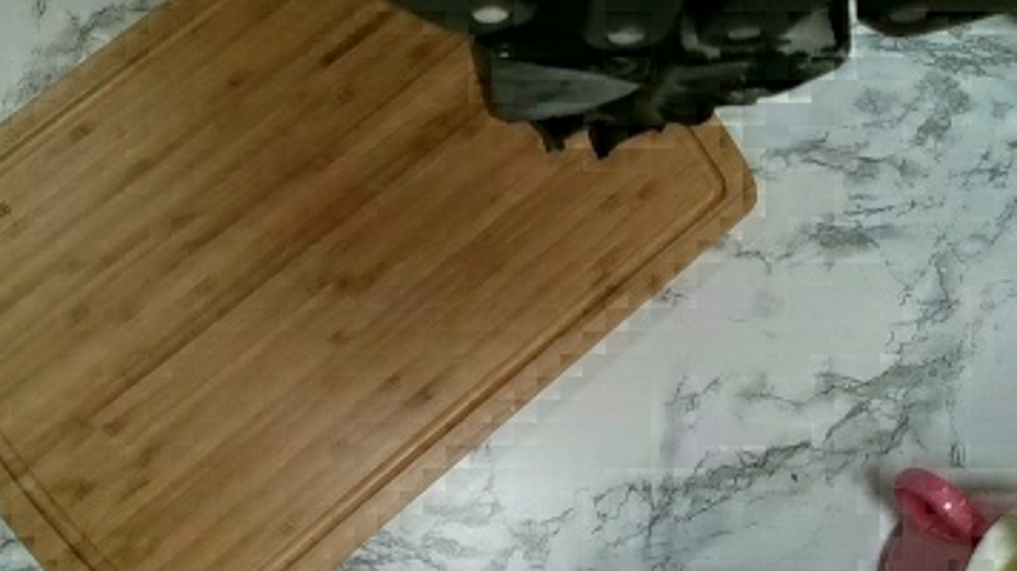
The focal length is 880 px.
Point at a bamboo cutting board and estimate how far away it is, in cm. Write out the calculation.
Position in the image: (278, 309)
Endpoints: (119, 38), (469, 448)
Apparent size = sqrt((469 - 119)**2 + (448 - 38)**2) = 539 px
Actual size ~ 29.1 cm
Distance from the camera = focal length * actual size / apparent size = 880 * 29.1 / 539 = 47.5 cm
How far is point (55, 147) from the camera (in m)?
0.47
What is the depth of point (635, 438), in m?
0.46
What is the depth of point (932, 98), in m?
0.50
